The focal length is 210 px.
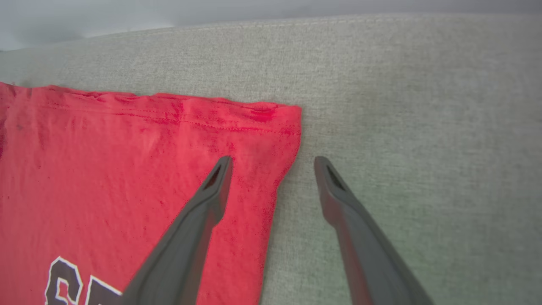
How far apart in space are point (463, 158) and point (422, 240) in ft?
0.194

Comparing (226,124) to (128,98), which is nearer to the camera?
(226,124)

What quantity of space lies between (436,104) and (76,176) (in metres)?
0.306

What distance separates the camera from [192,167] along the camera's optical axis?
0.162 metres

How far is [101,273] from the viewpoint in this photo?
0.167 metres

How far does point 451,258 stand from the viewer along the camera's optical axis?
12.3 centimetres

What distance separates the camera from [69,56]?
0.781 feet

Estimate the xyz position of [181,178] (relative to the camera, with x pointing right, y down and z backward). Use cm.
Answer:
(-7.0, 2.2, -16.3)

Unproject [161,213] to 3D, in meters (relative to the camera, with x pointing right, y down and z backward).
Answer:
(-0.086, 0.050, -0.163)

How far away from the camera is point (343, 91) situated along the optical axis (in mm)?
155

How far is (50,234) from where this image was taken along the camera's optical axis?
0.187 meters

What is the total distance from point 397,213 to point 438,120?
0.069 metres

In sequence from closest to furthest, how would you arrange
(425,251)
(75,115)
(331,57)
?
(425,251) → (331,57) → (75,115)

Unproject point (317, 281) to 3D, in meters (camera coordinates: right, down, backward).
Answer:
(0.031, 0.088, -0.136)

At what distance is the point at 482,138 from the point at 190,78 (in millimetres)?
226

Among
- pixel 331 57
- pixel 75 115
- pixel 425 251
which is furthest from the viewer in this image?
pixel 75 115

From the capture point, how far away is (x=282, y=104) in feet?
0.525

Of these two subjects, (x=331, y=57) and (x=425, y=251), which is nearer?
(x=425, y=251)

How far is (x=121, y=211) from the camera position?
17.1 centimetres

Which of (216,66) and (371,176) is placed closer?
(371,176)

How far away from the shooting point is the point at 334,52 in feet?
0.538

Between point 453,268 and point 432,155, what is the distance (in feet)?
0.234

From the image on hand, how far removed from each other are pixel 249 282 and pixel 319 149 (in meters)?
0.106
